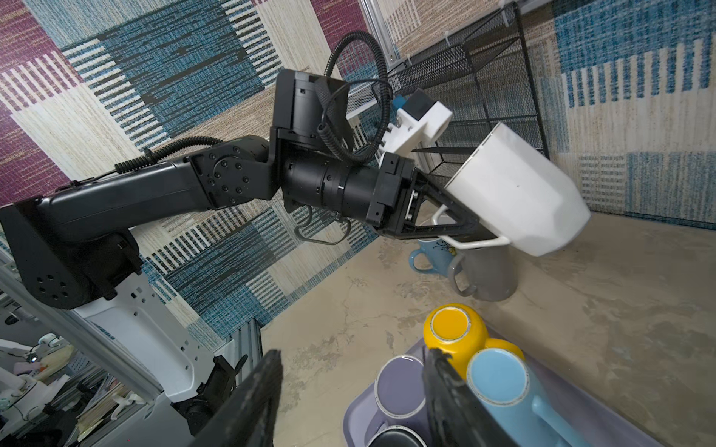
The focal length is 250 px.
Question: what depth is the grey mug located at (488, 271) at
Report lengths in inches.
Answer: 16.5 inches

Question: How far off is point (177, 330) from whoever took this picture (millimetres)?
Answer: 376 millimetres

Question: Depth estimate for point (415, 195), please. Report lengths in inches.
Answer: 9.8 inches

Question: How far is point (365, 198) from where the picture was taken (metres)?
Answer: 0.250 metres

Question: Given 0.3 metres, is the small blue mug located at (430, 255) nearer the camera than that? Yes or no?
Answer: no

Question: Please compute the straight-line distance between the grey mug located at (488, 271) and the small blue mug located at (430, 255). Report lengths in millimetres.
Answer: 118 millimetres

